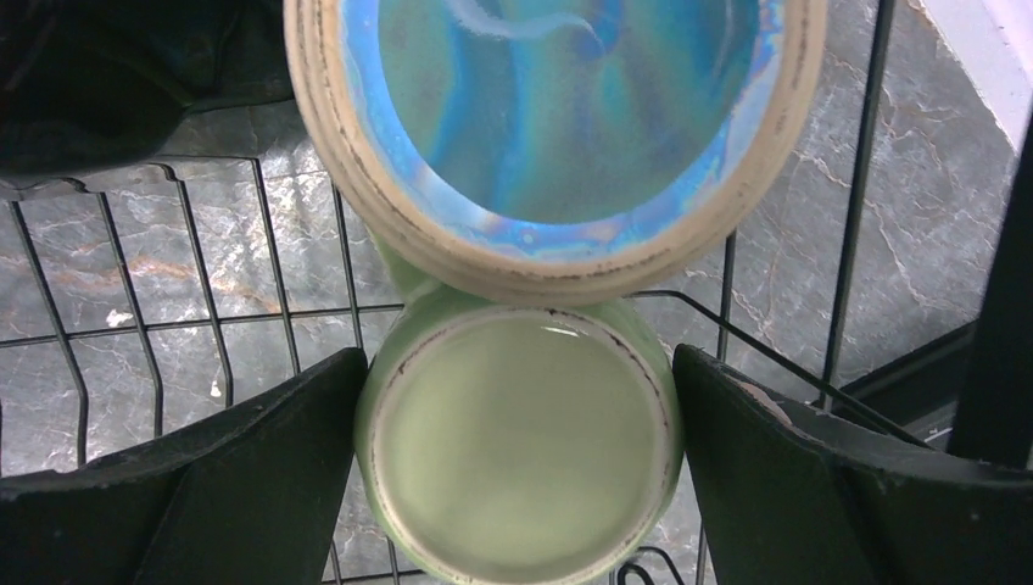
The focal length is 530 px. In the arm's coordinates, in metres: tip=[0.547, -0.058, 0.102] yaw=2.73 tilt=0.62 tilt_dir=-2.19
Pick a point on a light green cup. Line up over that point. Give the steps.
Light green cup: at (518, 425)
Where the gripper would land: (518, 359)
Gap right in the picture ≈ -0.004 m
Gap up in the picture ≈ -0.003 m
Picture right, in the arm's axes = (cos(yaw), sin(yaw)) = (cos(2.73), sin(2.73)) = (-0.916, 0.400)
Picture up, in the arm's axes = (-sin(yaw), cos(yaw)) = (-0.400, -0.916)
Move = gap right × picture right + gap up × picture up = -0.004 × (-0.916, 0.400) + (-0.003) × (-0.400, -0.916) = (0.005, 0.001) m
New position = tip + move = (0.547, -0.058) + (0.005, 0.001) = (0.552, -0.057) m
Distance to move = √(0.005² + 0.001²) = 0.005 m
Lined up before the move (within 0.02 m)? 0.005 < 0.02, so yes
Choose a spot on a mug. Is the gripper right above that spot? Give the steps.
Mug: at (553, 137)
Where the gripper would land: (518, 359)
Gap right in the picture ≈ -0.002 m
Gap up in the picture ≈ 0.059 m
Picture right, in the arm's axes = (cos(yaw), sin(yaw)) = (cos(2.73), sin(2.73)) = (-0.916, 0.400)
Picture up, in the arm's axes = (-sin(yaw), cos(yaw)) = (-0.400, -0.916)
Move = gap right × picture right + gap up × picture up = -0.002 × (-0.916, 0.400) + 0.059 × (-0.400, -0.916) = (-0.022, -0.055) m
New position = tip + move = (0.547, -0.058) + (-0.022, -0.055) = (0.525, -0.113) m
Distance to move = √((-0.022)² + (-0.055)²) = 0.059 m
Lined up (within 0.02 m)? 0.059 ≥ 0.02, so no
